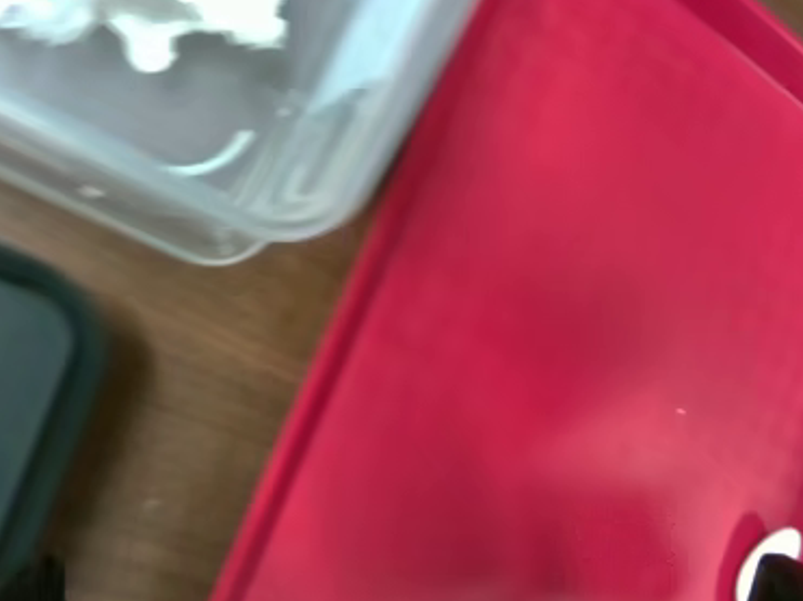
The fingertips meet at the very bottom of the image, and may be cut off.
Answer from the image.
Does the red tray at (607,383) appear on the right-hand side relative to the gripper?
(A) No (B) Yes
B
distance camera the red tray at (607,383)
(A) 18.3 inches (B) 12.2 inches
B
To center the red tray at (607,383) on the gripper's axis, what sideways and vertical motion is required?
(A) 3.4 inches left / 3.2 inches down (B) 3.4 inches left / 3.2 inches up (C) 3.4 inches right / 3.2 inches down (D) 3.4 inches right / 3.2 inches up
C
